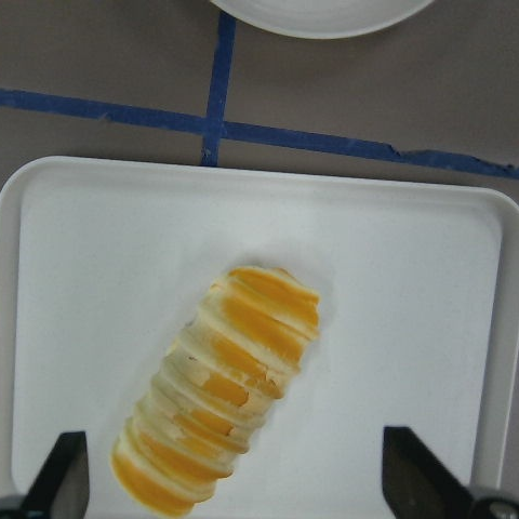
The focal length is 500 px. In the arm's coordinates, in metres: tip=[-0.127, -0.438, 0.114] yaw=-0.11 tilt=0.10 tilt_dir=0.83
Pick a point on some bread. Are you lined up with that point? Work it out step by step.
Bread: at (231, 361)
Where the gripper would land: (207, 365)
Offset right in the picture ≈ 0.012 m
Offset up in the picture ≈ 0.002 m
Picture right, in the arm's axes = (cos(yaw), sin(yaw)) = (cos(-0.11), sin(-0.11)) = (0.994, -0.110)
Picture up, in the arm's axes = (-sin(yaw), cos(yaw)) = (0.110, 0.994)
Move = offset right × picture right + offset up × picture up = 0.012 × (0.994, -0.110) + 0.002 × (0.110, 0.994) = (0.012, 0.001) m
Goal = tip + move = (-0.127, -0.438) + (0.012, 0.001) = (-0.115, -0.437) m
Distance to move = √(0.012² + 0.001²) = 0.012 m
Lined up (within 0.02 m)? 0.012 < 0.02, so yes
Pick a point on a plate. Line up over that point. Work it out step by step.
Plate: at (111, 248)
Where the gripper would land: (207, 365)
Offset right in the picture ≈ -0.051 m
Offset up in the picture ≈ 0.062 m
Picture right, in the arm's axes = (cos(yaw), sin(yaw)) = (cos(-0.11), sin(-0.11)) = (0.994, -0.110)
Picture up, in the arm's axes = (-sin(yaw), cos(yaw)) = (0.110, 0.994)
Move = offset right × picture right + offset up × picture up = -0.051 × (0.994, -0.110) + 0.062 × (0.110, 0.994) = (-0.044, 0.067) m
Goal = tip + move = (-0.127, -0.438) + (-0.044, 0.067) = (-0.171, -0.371) m
Distance to move = √((-0.044)² + 0.067²) = 0.080 m
Already lined up (within 0.02 m)? 0.080 ≥ 0.02, so no
